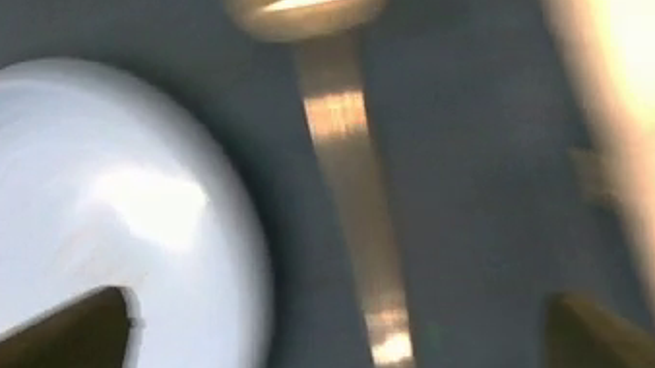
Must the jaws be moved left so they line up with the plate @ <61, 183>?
Yes.

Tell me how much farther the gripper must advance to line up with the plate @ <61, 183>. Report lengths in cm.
About 15.7 cm.

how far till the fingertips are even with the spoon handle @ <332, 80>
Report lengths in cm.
About 16.1 cm.

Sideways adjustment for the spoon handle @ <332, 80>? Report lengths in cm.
Left 0.8 cm.

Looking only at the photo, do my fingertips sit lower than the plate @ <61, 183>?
Yes.

